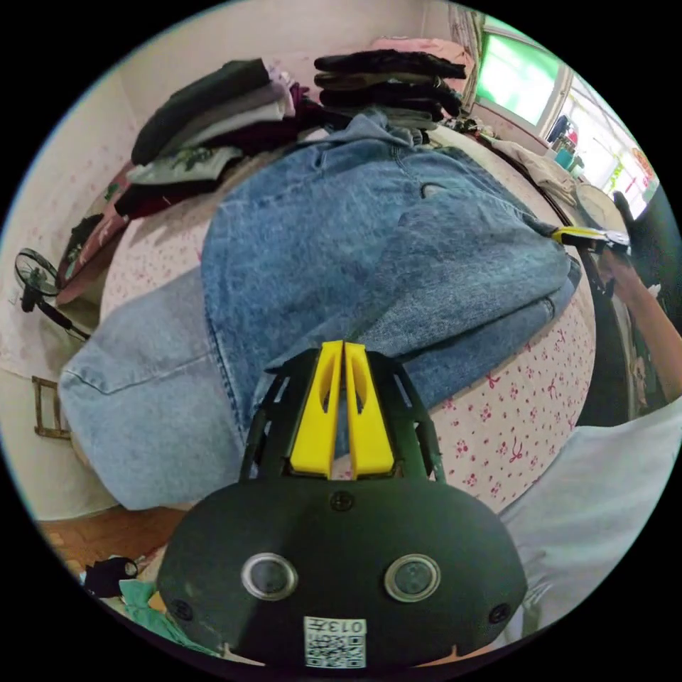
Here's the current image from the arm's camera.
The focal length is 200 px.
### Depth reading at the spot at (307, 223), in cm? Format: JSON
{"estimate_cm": 23.1}

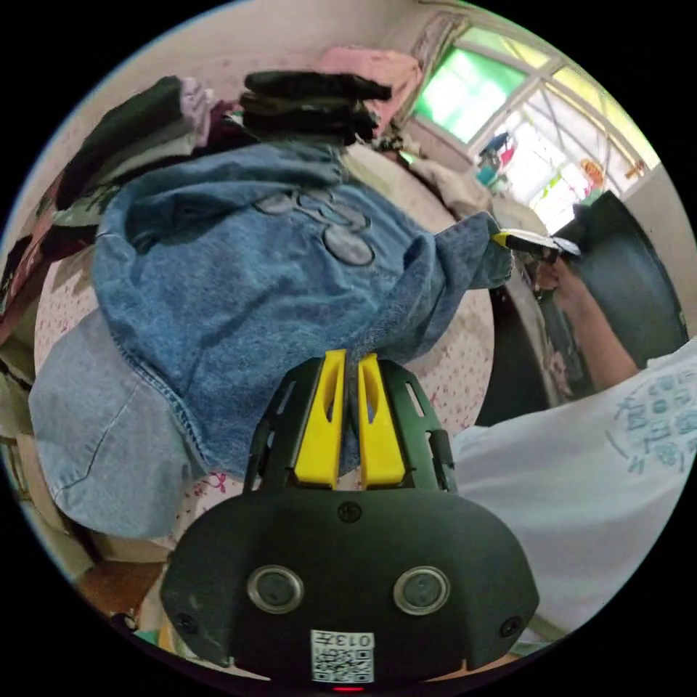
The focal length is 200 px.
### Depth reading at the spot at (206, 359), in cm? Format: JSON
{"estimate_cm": 20.1}

